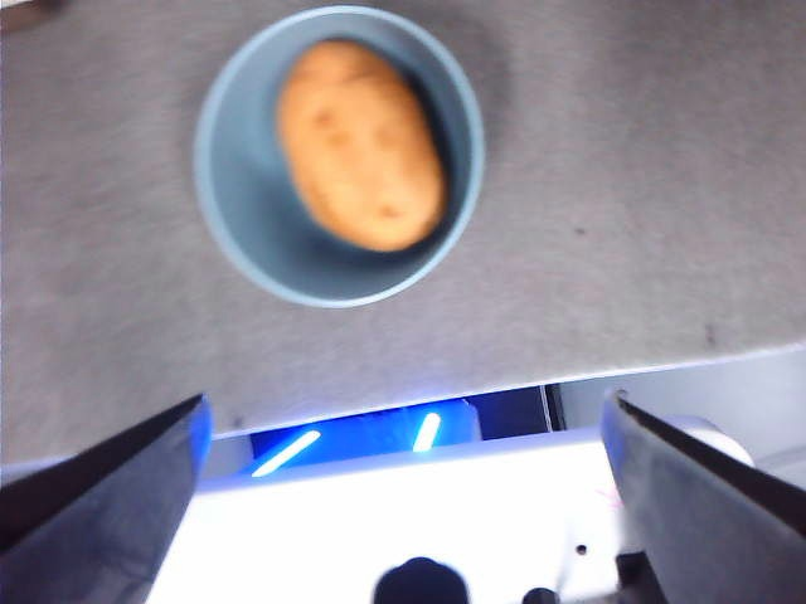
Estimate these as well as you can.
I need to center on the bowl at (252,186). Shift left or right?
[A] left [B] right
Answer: [A]
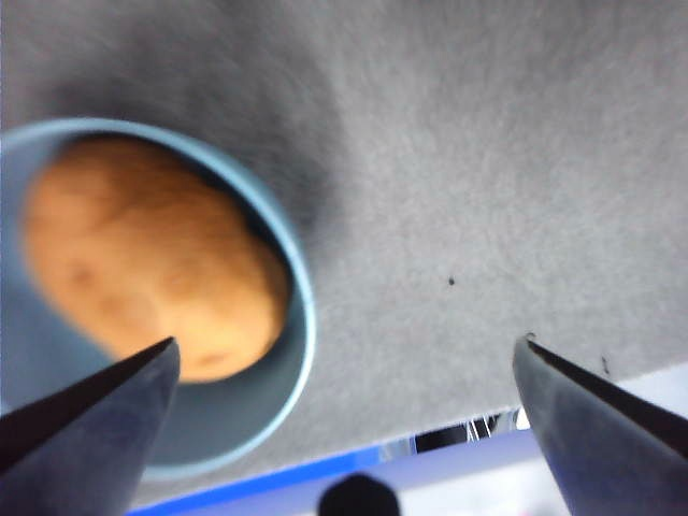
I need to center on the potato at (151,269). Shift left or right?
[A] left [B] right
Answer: [A]
